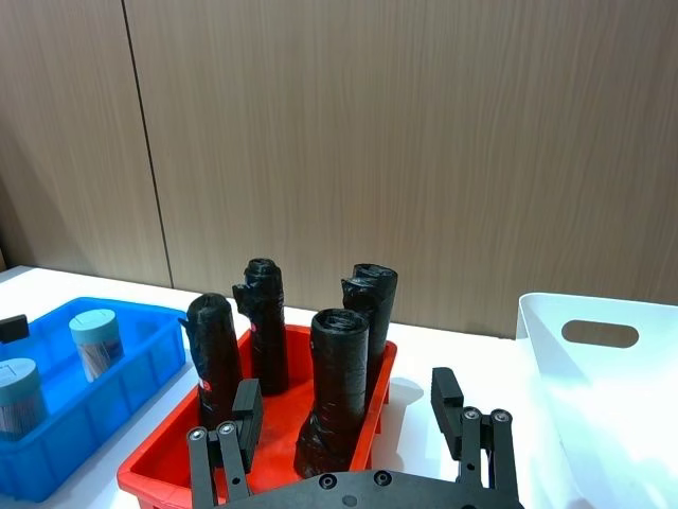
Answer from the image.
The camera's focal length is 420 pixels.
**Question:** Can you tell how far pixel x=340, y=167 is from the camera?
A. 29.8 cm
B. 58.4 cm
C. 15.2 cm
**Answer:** B. 58.4 cm

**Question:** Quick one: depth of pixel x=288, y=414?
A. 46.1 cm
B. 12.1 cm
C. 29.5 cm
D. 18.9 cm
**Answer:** A. 46.1 cm

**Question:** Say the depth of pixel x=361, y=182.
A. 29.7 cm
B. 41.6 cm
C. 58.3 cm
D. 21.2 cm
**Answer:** C. 58.3 cm

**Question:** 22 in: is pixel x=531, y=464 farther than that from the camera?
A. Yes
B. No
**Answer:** B. No

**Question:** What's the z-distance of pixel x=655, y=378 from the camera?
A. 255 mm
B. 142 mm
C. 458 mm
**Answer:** C. 458 mm

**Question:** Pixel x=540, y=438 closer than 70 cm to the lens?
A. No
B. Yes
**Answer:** B. Yes

